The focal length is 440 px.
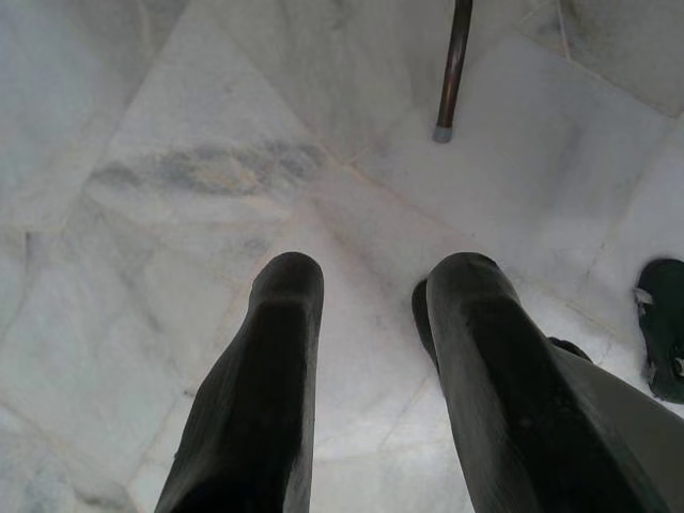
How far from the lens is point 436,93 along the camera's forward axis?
0.60m

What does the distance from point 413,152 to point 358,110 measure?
9.7cm

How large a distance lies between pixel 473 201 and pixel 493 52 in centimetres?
20.2

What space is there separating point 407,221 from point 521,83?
9.36 inches

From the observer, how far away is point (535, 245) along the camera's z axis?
58.8cm

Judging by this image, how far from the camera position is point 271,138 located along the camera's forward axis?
62.9cm

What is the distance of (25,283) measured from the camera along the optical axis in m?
0.69

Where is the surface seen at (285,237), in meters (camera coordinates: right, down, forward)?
(-0.086, -0.026, 0.629)

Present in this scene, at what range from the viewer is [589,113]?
1.884 feet

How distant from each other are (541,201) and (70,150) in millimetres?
703

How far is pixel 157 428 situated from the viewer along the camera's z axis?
66.4 cm

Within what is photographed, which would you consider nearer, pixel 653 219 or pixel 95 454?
pixel 653 219

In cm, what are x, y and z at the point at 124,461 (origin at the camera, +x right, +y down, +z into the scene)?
(-34.2, 31.7, 67.3)

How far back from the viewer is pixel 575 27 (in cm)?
57.4

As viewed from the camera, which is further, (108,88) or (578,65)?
(108,88)

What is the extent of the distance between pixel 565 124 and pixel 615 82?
8.1cm

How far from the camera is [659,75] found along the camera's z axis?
56.3cm

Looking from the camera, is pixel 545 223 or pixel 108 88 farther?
pixel 108 88

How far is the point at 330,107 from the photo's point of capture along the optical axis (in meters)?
0.62

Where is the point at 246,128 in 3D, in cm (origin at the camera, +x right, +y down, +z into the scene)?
(-14.4, -18.5, 63.3)

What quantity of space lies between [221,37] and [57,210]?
369mm
